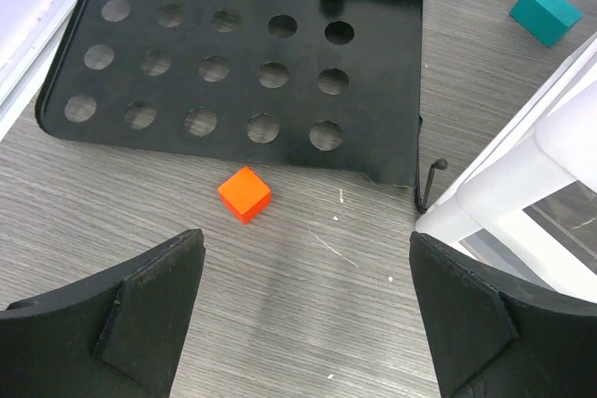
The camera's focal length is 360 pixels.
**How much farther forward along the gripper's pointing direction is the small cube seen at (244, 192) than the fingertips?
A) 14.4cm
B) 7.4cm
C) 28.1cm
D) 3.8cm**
B)

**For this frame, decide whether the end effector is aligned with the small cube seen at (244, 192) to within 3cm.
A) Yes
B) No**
B)

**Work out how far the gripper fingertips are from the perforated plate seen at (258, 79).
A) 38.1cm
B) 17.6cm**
B)

